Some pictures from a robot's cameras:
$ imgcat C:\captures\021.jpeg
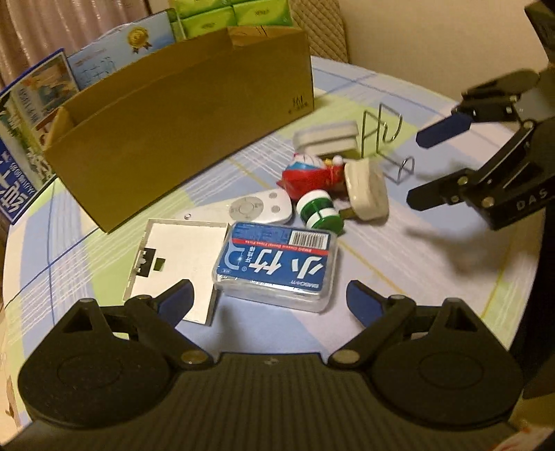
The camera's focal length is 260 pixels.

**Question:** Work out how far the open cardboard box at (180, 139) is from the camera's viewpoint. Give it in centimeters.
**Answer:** 25.8 cm

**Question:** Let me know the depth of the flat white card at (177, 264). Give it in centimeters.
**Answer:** 21.2 cm

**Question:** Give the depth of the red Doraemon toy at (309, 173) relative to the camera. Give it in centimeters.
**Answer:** 21.7 cm

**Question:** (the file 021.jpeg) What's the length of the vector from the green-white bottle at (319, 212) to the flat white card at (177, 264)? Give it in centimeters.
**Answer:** 12.7 cm

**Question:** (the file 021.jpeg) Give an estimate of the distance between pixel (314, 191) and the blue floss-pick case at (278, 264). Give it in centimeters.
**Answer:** 7.4 cm

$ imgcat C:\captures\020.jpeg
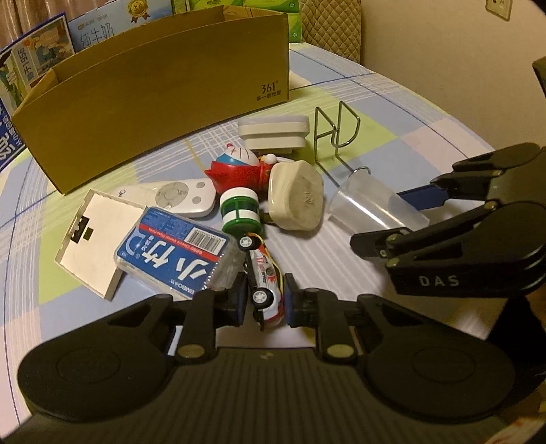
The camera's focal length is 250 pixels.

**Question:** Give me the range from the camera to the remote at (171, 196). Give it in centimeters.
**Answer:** 21.5 cm

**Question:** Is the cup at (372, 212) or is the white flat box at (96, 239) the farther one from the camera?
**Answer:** the white flat box

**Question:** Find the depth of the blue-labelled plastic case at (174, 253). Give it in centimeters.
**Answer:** 15.9 cm

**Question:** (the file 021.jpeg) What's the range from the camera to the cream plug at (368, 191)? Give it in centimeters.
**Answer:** 19.5 cm

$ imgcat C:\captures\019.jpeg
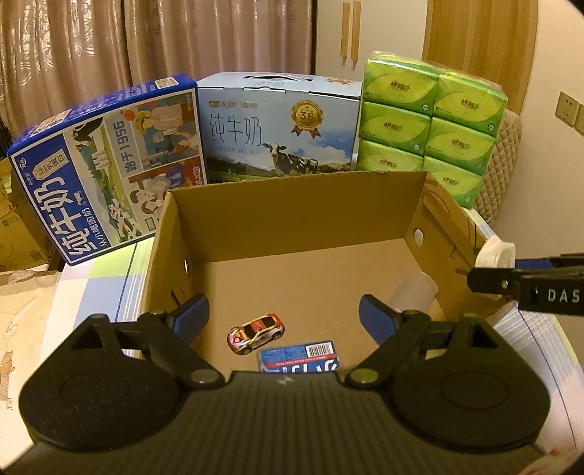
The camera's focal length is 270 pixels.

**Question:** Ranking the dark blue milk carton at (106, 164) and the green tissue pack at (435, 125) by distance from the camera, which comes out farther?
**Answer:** the green tissue pack

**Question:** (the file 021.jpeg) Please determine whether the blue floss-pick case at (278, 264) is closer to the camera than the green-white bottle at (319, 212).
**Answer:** yep

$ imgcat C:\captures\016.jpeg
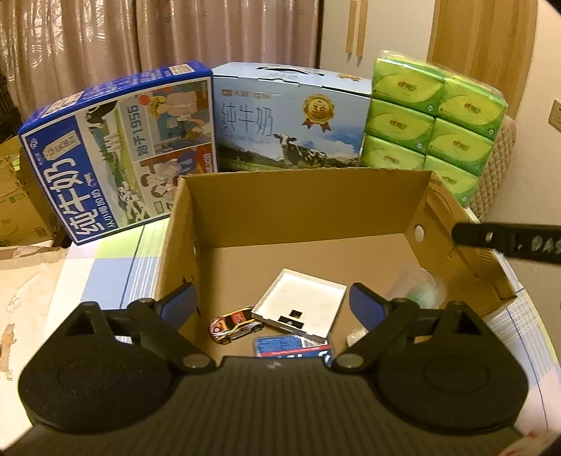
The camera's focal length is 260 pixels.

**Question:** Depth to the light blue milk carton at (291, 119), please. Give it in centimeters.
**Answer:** 37.6 cm

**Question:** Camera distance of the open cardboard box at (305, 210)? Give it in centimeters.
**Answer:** 34.1 cm

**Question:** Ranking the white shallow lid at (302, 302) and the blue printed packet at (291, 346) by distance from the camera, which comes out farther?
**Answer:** the white shallow lid

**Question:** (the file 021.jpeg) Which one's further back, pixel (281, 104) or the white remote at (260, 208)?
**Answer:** pixel (281, 104)

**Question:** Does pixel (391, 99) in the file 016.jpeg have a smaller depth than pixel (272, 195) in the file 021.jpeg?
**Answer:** nope

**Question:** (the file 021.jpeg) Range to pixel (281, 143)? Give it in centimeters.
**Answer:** 32.1 cm

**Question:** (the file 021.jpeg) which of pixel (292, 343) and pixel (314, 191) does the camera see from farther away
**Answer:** pixel (314, 191)

